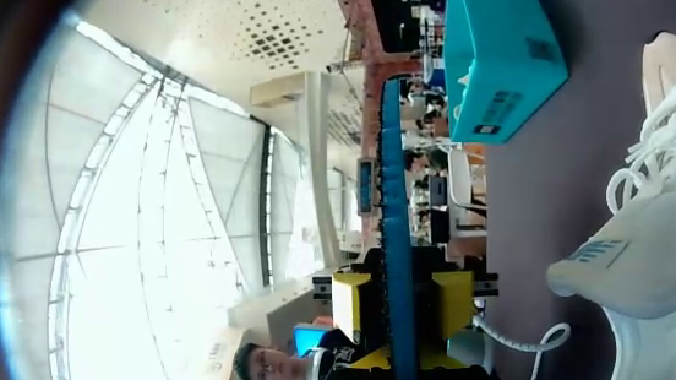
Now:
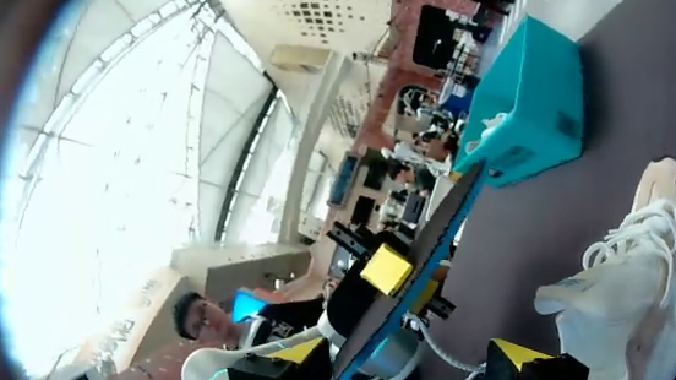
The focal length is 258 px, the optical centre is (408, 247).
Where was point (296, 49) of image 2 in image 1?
[272, 84]
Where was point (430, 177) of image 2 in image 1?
[443, 155]
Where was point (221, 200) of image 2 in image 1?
[257, 247]
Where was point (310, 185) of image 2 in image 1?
[337, 203]
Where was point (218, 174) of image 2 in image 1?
[245, 225]
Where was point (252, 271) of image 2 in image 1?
[309, 303]
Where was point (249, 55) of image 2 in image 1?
[229, 107]
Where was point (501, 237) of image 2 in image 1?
[524, 193]
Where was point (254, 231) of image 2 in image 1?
[298, 265]
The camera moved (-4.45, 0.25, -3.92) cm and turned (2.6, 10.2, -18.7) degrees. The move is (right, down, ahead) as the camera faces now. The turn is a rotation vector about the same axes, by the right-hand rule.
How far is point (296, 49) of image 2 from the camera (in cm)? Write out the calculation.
Match in image 1: (272, 84)
Lens distortion: too large to triangulate
Depth by eye ≈ 532.4 cm
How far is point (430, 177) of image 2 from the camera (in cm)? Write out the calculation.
Match in image 1: (443, 155)
Lens distortion: small
Without the rotation = (443, 155) rotated by (-2.6, -10.2, 18.7) degrees = (422, 177)
Disparity in x = 422 - 430 = -8 px, too small to triangulate
Depth by eye ≈ 304.4 cm
